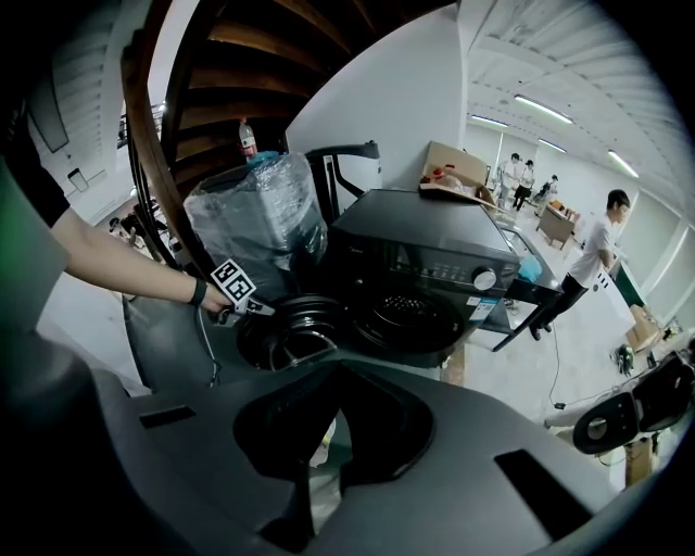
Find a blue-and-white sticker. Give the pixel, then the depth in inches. (479, 308), 17.5 inches
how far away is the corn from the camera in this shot I'd need a view that shows the corn, and this one doesn't.
